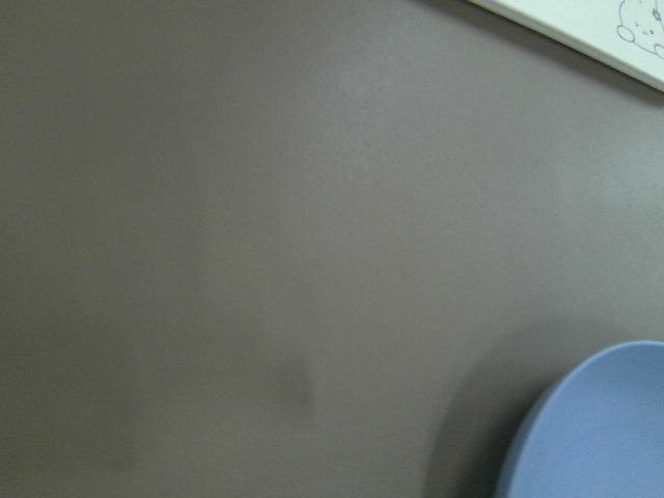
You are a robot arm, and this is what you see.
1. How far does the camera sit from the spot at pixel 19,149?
That's 17.4 centimeters.
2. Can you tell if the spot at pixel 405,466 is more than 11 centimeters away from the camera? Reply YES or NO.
YES.
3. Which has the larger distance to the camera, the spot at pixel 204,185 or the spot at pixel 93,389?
The spot at pixel 204,185 sits farther back.
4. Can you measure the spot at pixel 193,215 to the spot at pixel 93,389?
Straight line: 7.5 centimeters.
